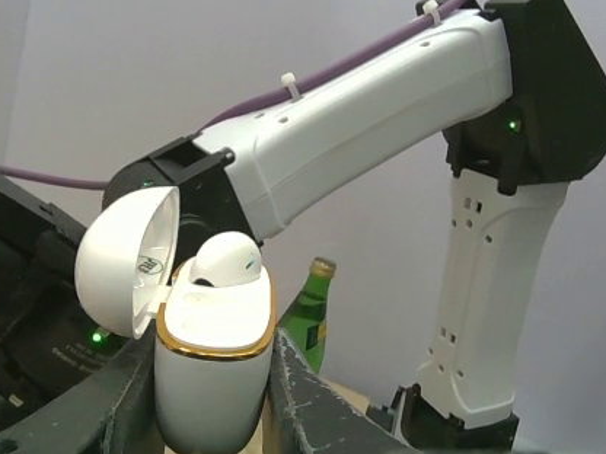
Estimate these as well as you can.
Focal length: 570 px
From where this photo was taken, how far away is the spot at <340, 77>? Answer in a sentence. The spot at <340, 77> lies at roughly 13 inches from the camera.
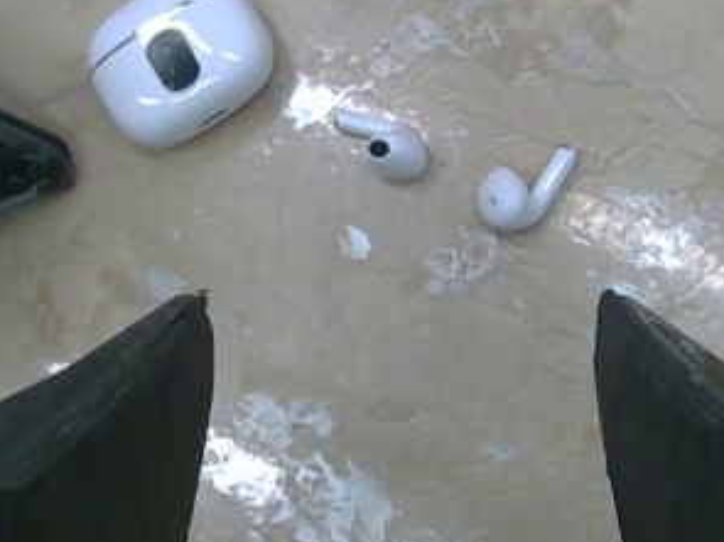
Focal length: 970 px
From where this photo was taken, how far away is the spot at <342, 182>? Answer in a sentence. The spot at <342, 182> lies at roughly 11 inches from the camera.
